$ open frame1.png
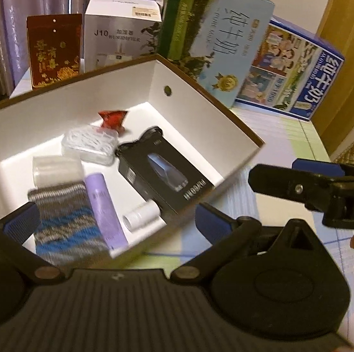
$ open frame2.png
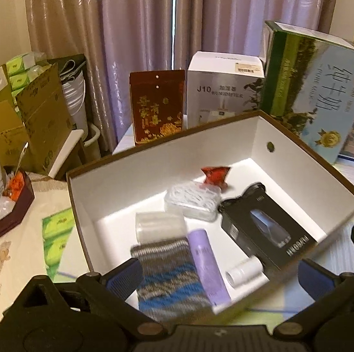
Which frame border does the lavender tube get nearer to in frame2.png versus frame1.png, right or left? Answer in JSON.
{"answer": "right"}

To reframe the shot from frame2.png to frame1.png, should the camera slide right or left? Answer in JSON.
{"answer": "right"}

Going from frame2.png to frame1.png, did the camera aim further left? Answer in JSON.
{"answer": "no"}

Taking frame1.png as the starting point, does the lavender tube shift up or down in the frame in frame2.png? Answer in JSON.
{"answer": "down"}

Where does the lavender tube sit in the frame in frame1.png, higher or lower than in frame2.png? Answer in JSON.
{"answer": "higher"}

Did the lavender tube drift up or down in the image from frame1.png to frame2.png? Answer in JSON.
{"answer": "down"}

